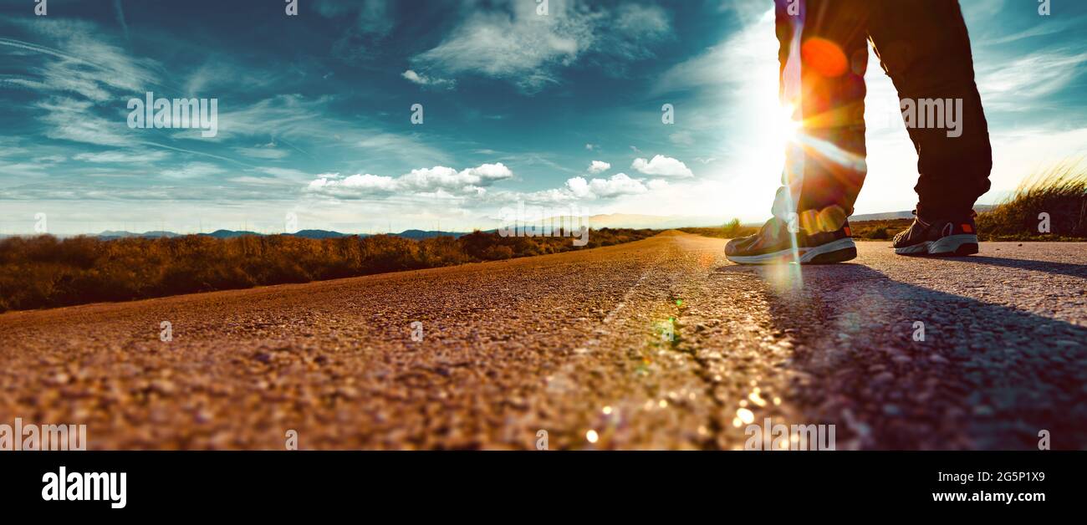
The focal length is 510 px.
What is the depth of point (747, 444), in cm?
36.3
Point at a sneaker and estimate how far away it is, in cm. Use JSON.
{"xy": [783, 248], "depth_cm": 110.1}
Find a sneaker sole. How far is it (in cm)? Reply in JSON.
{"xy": [804, 254], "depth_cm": 107.7}
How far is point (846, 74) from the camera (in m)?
1.091
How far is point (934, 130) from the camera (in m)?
1.107
